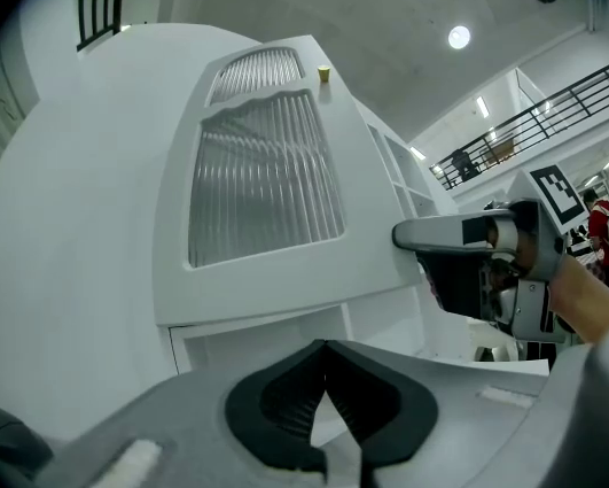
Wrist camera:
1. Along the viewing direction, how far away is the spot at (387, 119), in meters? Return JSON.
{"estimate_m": 3.911}
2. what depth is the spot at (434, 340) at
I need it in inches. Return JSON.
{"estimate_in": 27.1}
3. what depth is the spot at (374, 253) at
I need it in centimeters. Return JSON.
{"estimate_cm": 14.9}
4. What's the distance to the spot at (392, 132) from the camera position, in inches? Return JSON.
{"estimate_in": 59.0}
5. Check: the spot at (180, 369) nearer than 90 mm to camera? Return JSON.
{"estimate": false}
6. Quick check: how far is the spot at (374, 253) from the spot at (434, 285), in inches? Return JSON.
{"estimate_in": 3.0}
